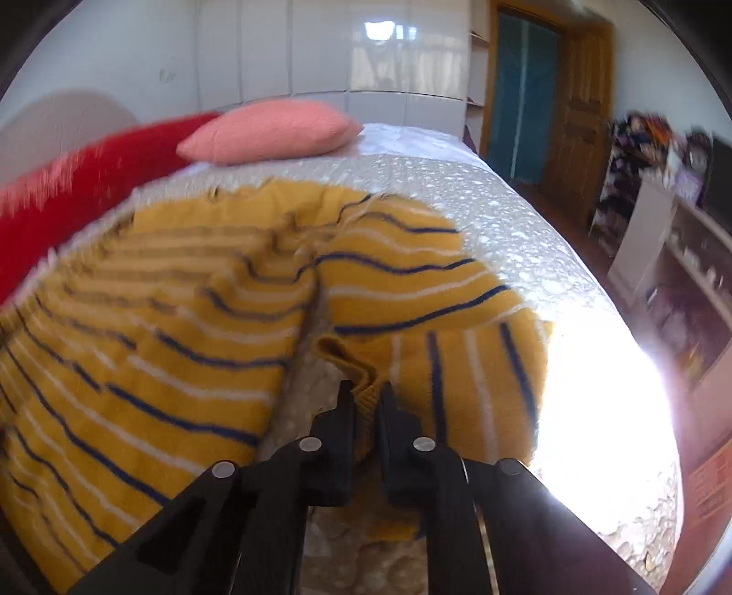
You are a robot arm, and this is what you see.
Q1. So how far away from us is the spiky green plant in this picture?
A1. Spiky green plant not visible.

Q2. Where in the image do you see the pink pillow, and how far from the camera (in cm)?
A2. [269, 130], 50.6 centimeters

